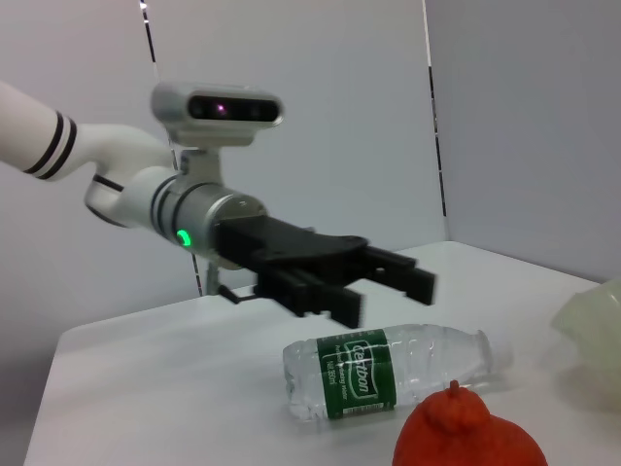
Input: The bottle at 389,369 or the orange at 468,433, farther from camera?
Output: The bottle
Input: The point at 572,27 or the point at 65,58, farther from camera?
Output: The point at 65,58
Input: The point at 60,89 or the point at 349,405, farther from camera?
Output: The point at 60,89
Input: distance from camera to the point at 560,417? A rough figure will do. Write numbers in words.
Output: Forty-two centimetres
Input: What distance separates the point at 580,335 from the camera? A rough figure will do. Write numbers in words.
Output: Forty-three centimetres
